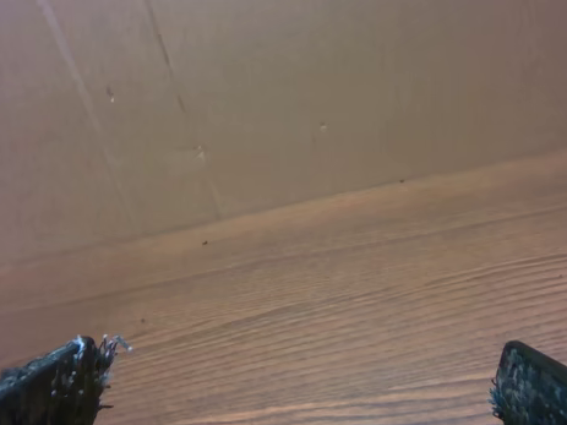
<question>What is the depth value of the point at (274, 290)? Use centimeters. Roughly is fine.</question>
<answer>44 centimeters.</answer>
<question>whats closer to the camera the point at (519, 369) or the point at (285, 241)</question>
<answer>The point at (519, 369).</answer>
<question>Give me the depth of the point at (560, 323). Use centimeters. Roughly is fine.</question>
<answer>30 centimeters.</answer>
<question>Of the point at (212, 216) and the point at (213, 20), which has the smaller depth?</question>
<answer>The point at (213, 20).</answer>
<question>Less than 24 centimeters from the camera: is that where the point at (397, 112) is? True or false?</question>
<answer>False.</answer>
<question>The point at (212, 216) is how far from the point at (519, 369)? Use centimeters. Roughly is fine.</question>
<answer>61 centimeters.</answer>
